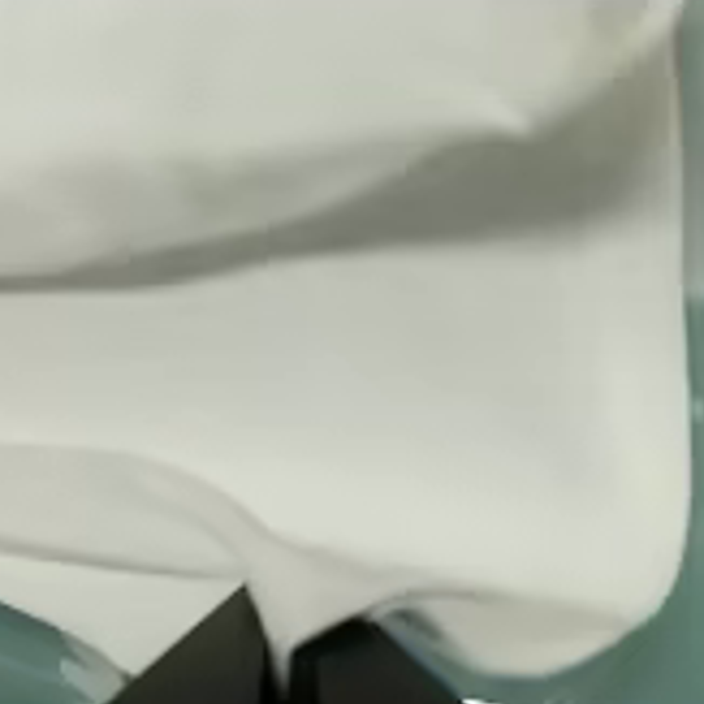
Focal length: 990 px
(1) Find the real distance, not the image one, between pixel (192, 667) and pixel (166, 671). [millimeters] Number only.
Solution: 4
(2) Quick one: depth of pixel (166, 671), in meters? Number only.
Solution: 0.140
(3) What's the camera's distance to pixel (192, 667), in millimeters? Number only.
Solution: 143
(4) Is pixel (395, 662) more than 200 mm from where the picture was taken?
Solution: No.
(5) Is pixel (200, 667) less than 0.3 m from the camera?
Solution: Yes.
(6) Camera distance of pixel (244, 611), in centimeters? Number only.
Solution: 16.9
